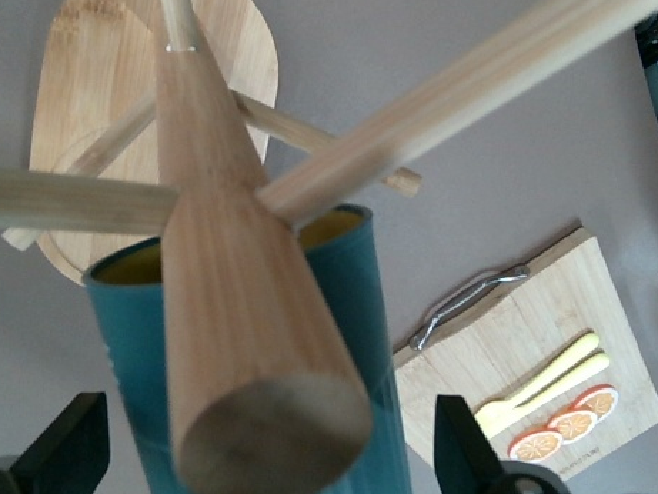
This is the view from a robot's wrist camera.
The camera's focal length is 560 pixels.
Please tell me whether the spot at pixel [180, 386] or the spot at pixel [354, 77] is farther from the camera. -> The spot at pixel [354, 77].
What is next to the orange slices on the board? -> Pale yellow utensils
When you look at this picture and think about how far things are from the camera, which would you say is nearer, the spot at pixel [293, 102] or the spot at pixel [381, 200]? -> The spot at pixel [293, 102].
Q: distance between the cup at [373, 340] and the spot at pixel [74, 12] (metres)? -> Approximately 0.251 m.
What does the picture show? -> A wooden stand with pegs rises close to the camera in front of teal cups, with wooden boards on a grey surface and black gripper fingers at the bottom edge.
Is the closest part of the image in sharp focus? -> No, slightly blurry
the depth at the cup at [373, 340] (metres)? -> Approximately 0.122 m.
